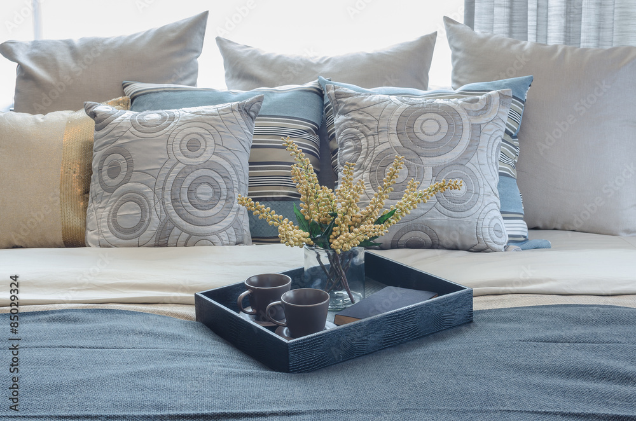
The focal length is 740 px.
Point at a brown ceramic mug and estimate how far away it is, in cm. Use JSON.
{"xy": [302, 311], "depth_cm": 104.6}
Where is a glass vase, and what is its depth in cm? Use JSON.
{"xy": [336, 274], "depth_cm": 118.9}
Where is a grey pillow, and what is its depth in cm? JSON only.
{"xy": [334, 67], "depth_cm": 204.2}
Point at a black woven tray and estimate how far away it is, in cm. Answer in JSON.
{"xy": [341, 336], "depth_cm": 102.9}
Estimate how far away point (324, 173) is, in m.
1.91
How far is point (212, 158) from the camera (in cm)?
162.5
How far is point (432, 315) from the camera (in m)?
1.12
